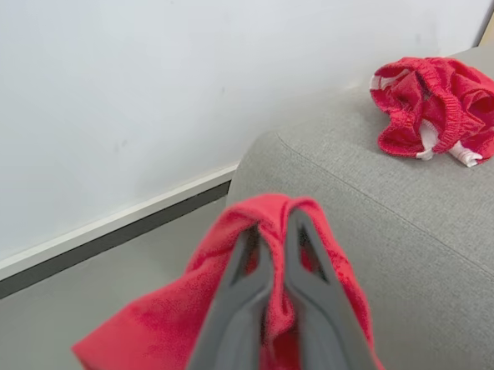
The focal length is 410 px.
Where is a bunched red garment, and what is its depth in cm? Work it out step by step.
Pixel: (439, 107)
Edge pixels: (432, 157), (445, 58)
Span in pixels = √((445 − 432)² + (157 − 58)²) = 100 px
Real span ≈ 11.1 cm
Depth = focal length × real span / span in pixels = 410 × 11.1 / 100 = 45.5 cm
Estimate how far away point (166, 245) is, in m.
0.791
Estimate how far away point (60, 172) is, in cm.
58.3
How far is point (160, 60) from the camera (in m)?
0.609
